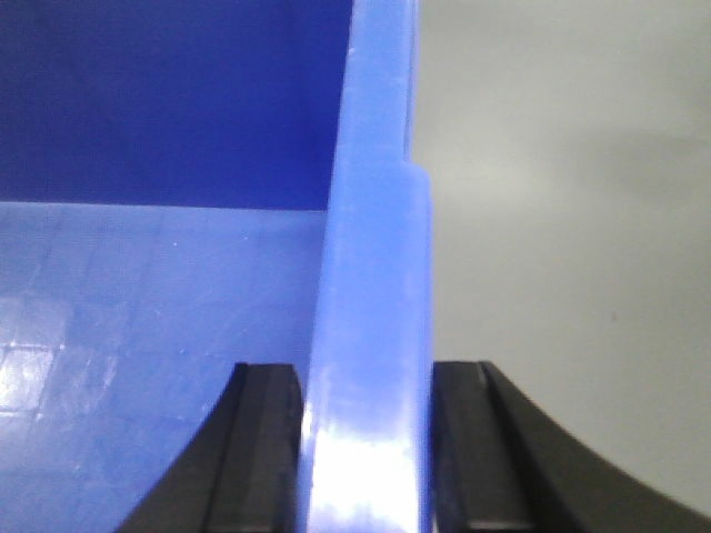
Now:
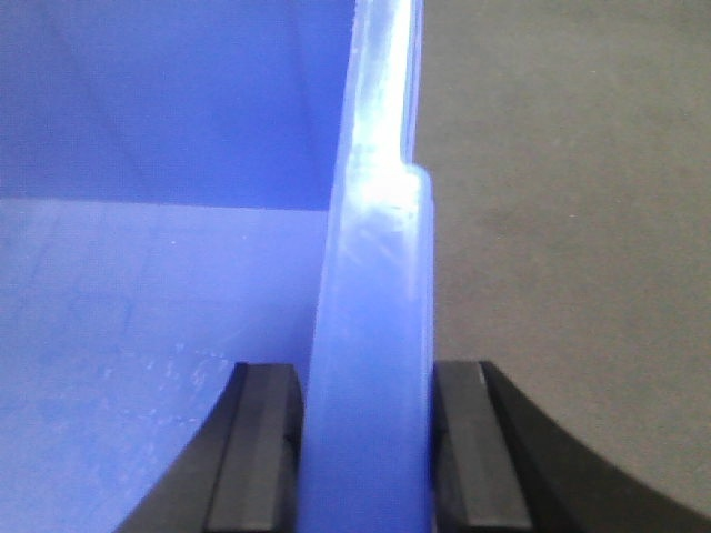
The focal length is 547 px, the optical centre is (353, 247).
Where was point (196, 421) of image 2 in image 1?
[195, 420]
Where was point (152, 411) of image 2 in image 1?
[152, 410]
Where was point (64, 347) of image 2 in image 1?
[66, 345]
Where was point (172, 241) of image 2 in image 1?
[173, 240]
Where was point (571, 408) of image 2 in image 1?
[570, 407]
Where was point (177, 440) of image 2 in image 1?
[176, 438]
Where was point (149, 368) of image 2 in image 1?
[149, 367]
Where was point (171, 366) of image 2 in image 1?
[171, 366]
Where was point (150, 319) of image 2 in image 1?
[151, 318]
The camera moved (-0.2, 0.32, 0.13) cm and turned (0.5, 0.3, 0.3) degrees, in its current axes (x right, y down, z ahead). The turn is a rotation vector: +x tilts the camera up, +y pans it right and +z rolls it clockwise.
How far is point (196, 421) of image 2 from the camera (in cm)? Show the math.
Same point in image 1: (195, 420)
Lens distortion: small
Corrected for the turn = (195, 420) rotated by (-0.5, -0.3, -0.3) degrees = (192, 426)
Shift in y = 426 - 421 = 5 px, too small to triangulate
Estimated depth ≈ 26.6 cm
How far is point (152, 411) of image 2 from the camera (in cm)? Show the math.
Same point in image 1: (152, 410)
Lens distortion: small
Corrected for the turn = (152, 410) rotated by (-0.5, -0.3, -0.3) degrees = (149, 417)
Shift in y = 417 - 411 = 6 px, too small to triangulate
Estimated depth ≈ 27.2 cm
